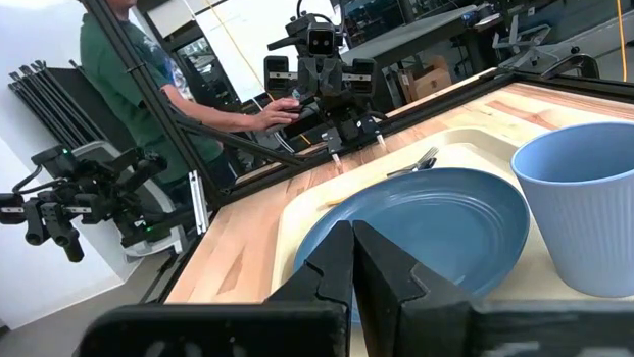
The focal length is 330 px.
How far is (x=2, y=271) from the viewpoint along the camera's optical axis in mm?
2643

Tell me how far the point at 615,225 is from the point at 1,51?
370.8 centimetres

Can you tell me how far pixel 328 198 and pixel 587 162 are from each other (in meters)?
0.388

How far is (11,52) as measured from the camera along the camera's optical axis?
265.7 cm

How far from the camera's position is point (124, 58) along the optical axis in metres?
0.692

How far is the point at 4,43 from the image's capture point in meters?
2.634

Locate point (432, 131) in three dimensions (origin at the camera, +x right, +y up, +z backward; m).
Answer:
(0.232, 0.095, -0.660)

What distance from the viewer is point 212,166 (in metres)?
0.836

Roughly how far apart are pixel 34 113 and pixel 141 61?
2.710 meters

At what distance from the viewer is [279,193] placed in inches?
28.99

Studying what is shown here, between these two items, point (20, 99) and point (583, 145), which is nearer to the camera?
point (583, 145)

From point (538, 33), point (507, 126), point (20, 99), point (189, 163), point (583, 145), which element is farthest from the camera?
point (538, 33)

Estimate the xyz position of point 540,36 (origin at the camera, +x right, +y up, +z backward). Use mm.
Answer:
(2288, 1459, -3305)

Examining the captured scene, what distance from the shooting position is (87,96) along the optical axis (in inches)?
107.20

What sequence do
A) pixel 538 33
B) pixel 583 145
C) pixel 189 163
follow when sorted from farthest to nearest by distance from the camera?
pixel 538 33
pixel 189 163
pixel 583 145

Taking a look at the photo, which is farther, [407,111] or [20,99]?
[20,99]

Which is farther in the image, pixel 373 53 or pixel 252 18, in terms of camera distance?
pixel 252 18

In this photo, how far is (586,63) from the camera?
56.4cm

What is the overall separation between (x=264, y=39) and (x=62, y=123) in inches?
72.90

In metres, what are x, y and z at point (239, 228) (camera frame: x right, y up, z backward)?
(-0.152, -0.099, -0.652)

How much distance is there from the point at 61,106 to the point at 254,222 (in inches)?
106.62

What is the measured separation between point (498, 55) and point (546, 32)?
1.638 feet

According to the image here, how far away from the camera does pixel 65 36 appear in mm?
3098
